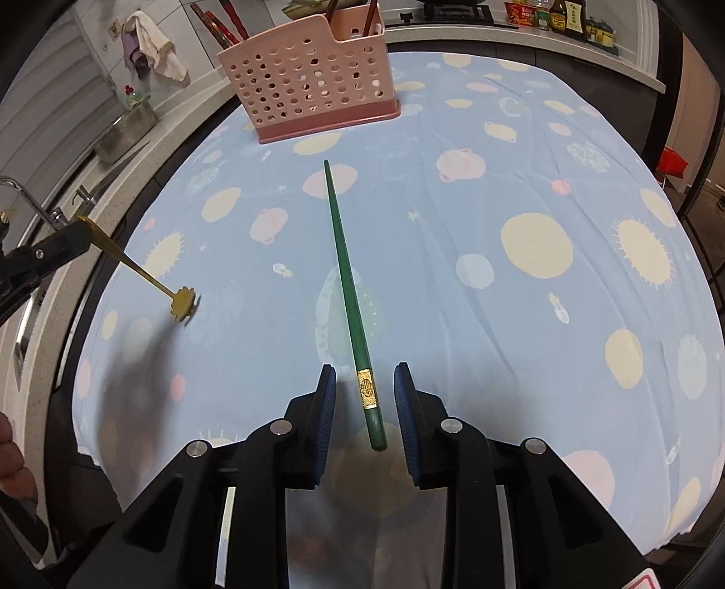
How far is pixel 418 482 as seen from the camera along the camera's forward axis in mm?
67

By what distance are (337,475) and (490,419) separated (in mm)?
77

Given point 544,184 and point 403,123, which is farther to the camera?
point 403,123

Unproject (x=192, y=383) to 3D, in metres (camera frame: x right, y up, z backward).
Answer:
(-0.115, -0.053, -0.157)

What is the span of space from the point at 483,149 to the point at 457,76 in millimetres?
253

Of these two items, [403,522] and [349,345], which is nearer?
[403,522]

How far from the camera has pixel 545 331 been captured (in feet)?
0.417

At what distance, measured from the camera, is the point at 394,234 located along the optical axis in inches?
7.04

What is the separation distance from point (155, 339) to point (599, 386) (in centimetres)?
30.8

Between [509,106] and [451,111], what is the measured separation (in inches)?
3.26

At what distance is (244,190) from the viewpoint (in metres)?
0.250

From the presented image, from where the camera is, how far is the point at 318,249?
0.186 metres

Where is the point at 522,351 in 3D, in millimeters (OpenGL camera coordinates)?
(80, -24, -126)

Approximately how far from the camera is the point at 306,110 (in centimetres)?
26.1

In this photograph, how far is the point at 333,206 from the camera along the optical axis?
0.674 feet

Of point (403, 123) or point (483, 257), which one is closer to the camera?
point (483, 257)

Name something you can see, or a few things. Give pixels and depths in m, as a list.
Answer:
- pink utensil basket [313,77]: 0.223 m
- dotted blue tablecloth [521,290]: 0.141 m
- gold spoon [184,301]: 0.177 m

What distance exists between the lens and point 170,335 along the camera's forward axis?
0.600ft
